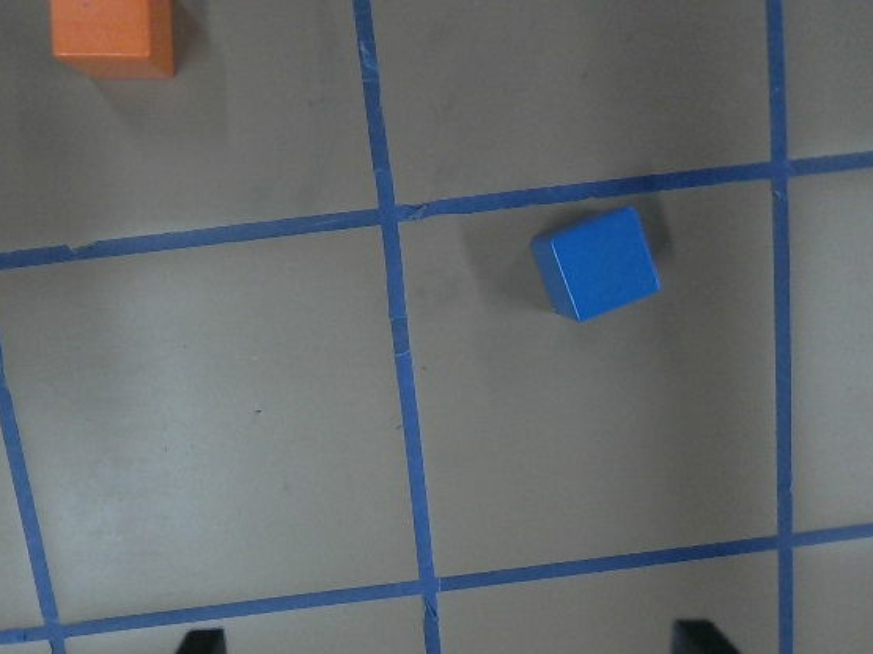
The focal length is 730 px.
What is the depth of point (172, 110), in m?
0.422
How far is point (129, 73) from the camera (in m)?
0.401
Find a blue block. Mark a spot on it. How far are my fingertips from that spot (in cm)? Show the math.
Where the fingertips would meet: pixel (443, 640), depth ≈ 16.0 cm
Blue block: pixel (595, 263), depth ≈ 39.6 cm
Forward = object depth - fingertip depth = 39.6 - 16.0 = 23.6 cm
Right of the fingertips ≈ 9.9 cm
Down from the fingertips ≈ -11.9 cm
Straight-line distance = √(forward² + right² + down²) = √(23.6² + 9.9² + (-11.9)²) = 28.2 cm
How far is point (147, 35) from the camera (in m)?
0.369
